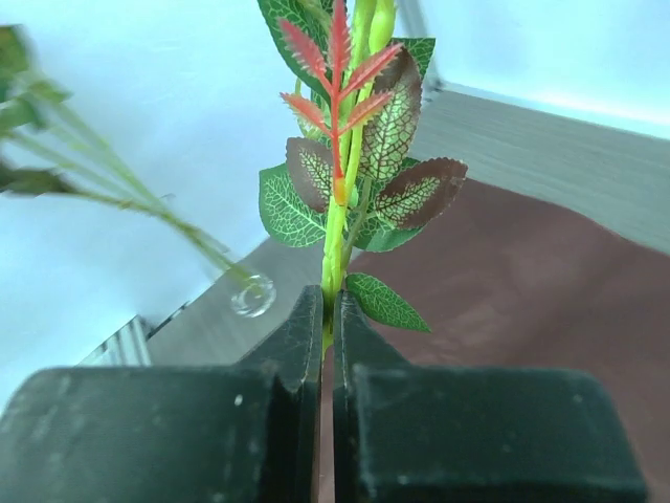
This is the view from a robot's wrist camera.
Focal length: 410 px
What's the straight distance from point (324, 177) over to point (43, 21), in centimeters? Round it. The estimated distance from point (43, 21) to point (324, 177) is 58 centimetres.
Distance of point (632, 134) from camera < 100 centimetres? Yes.
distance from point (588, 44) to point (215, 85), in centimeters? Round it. In the real scene, point (588, 44) and point (215, 85) are separated by 52 centimetres, point to point.
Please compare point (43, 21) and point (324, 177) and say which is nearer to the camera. Of point (43, 21) and point (324, 177), the lower depth value goes to point (324, 177).
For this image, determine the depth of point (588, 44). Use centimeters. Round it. The depth at point (588, 44) is 53 centimetres.
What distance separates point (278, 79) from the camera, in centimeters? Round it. Point (278, 79) sits 67 centimetres from the camera.
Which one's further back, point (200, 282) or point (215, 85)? In terms of distance to the camera, between point (200, 282) and point (215, 85) the larger belongs to point (200, 282).
